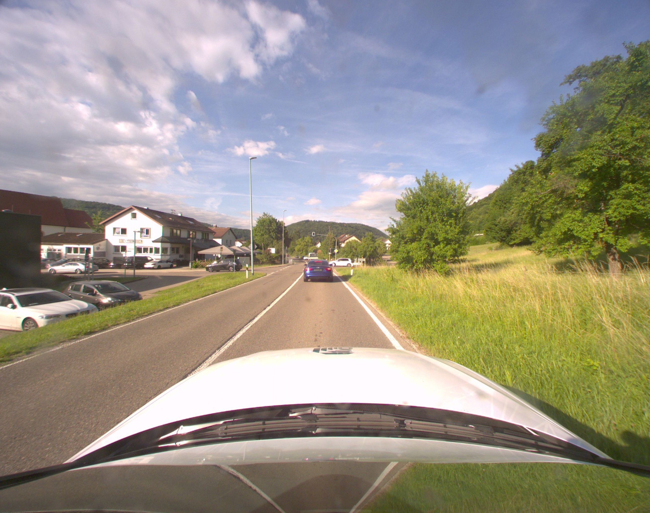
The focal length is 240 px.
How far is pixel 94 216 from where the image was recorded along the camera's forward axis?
53.2 m

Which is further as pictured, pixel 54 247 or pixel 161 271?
pixel 54 247

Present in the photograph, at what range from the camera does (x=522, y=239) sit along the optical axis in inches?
1510

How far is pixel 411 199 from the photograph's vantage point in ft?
53.7

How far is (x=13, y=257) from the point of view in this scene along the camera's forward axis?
667 inches

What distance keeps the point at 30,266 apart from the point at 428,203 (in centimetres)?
2822

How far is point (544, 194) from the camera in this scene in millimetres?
11470

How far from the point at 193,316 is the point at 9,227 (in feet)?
70.0

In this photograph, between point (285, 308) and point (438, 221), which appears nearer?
point (285, 308)

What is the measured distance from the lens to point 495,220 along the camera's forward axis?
44163mm

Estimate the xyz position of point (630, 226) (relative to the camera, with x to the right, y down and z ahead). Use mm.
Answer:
(13489, -1277, 10912)

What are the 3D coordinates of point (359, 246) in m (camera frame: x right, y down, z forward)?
(5.88, -1.55, 47.09)

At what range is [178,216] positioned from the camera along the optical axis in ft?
172

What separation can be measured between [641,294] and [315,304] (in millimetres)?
7783

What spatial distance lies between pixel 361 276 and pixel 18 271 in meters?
24.1

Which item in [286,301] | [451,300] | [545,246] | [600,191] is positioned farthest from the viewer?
[545,246]

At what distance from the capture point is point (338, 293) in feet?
33.0

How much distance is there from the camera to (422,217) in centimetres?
1400

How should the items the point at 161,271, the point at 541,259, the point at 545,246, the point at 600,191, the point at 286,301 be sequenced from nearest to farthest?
the point at 286,301 → the point at 600,191 → the point at 545,246 → the point at 541,259 → the point at 161,271

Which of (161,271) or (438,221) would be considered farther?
(161,271)

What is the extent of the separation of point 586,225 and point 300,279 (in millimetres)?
14557

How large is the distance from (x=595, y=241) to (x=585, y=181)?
2.54 metres

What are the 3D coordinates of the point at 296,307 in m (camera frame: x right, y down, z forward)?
(-1.01, 1.57, 7.36)
